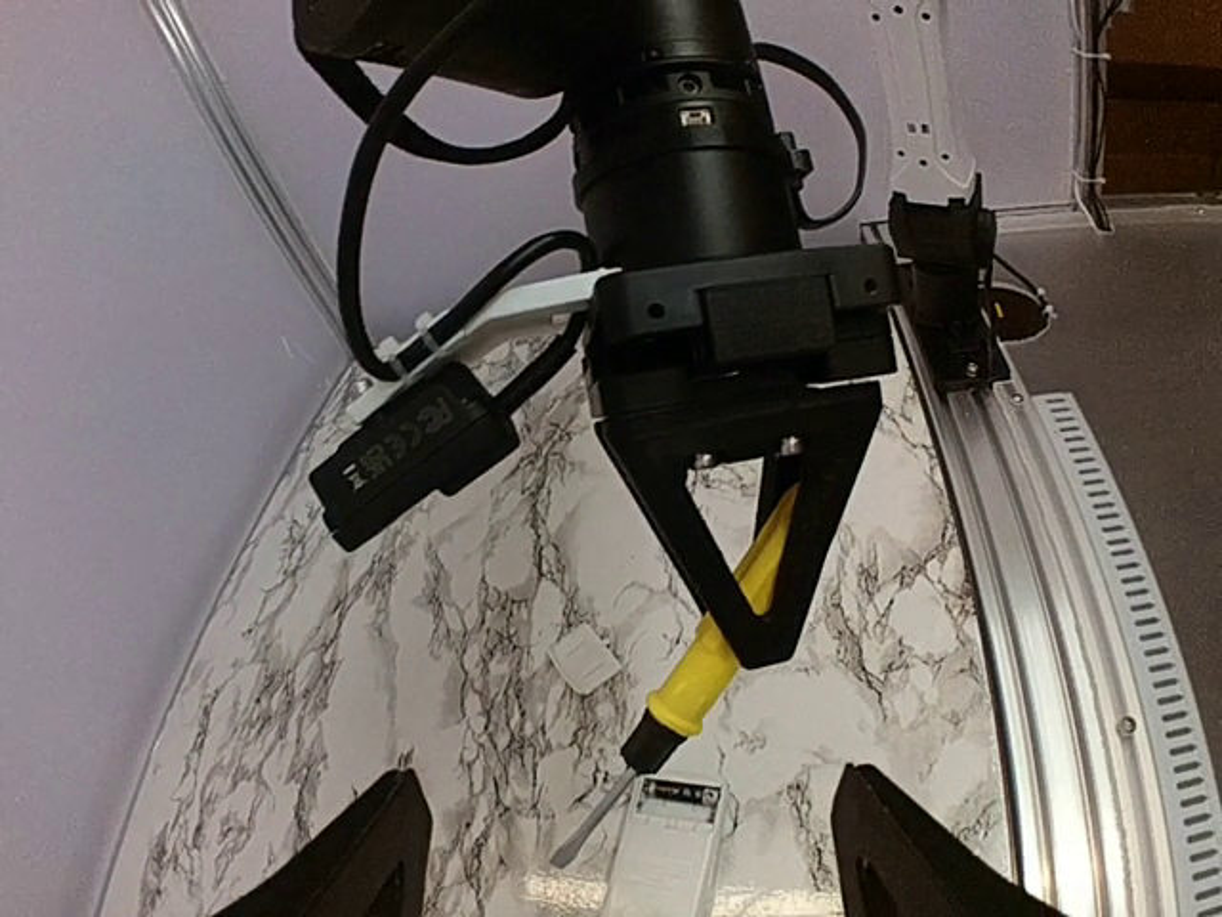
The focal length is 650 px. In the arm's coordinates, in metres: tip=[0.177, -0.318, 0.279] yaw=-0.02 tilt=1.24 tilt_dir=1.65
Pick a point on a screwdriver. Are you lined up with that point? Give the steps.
Screwdriver: pixel (676, 707)
Where the gripper would land if it went straight down: below the picture
Offset right in the picture ≈ -0.007 m
Offset up in the picture ≈ 0.049 m
Picture right, in the arm's axes = (cos(yaw), sin(yaw)) = (cos(-0.02), sin(-0.02)) = (1.000, -0.020)
Picture up, in the arm's axes = (-sin(yaw), cos(yaw)) = (0.020, 1.000)
Move = offset right × picture right + offset up × picture up = -0.007 × (1.000, -0.020) + 0.049 × (0.020, 1.000) = (-0.006, 0.049) m
Goal = tip + move = (0.177, -0.318) + (-0.006, 0.049) = (0.171, -0.269) m
Length of the move = √((-0.006)² + 0.049²) = 0.049 m
Lined up (within 0.02 m)? 0.049 ≥ 0.02, so no
